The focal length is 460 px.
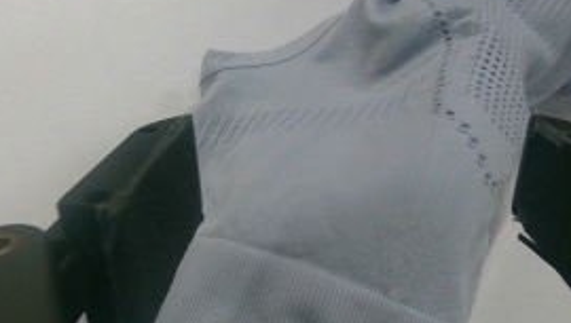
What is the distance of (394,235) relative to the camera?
0.474 ft

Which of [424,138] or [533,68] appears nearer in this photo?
[424,138]

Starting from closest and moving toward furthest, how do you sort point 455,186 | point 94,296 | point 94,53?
point 94,296 < point 455,186 < point 94,53

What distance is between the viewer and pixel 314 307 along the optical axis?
0.457ft

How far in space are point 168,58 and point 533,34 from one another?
0.189 m

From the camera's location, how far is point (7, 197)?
0.210 metres

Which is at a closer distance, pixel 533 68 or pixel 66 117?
pixel 533 68

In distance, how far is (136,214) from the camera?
3.22 inches

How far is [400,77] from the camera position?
0.186 m

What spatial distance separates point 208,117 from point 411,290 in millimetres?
131

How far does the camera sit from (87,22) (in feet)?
0.915

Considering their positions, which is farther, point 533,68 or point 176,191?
point 533,68

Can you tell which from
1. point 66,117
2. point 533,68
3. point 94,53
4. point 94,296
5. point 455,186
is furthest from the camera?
point 94,53

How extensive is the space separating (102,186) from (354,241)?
8.7 cm

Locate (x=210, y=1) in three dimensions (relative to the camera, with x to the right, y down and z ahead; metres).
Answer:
(-0.046, -0.101, 0.300)

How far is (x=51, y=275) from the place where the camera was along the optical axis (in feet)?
0.223

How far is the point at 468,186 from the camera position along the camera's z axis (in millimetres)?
146

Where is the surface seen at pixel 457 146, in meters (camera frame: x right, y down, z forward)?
(0.058, -0.005, 0.151)

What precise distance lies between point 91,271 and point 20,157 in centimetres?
17.1

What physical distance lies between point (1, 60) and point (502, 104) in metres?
0.247

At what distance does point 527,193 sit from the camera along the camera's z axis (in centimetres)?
10.0

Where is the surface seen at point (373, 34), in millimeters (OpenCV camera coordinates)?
(39, -55, 200)

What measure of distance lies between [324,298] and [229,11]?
213 millimetres
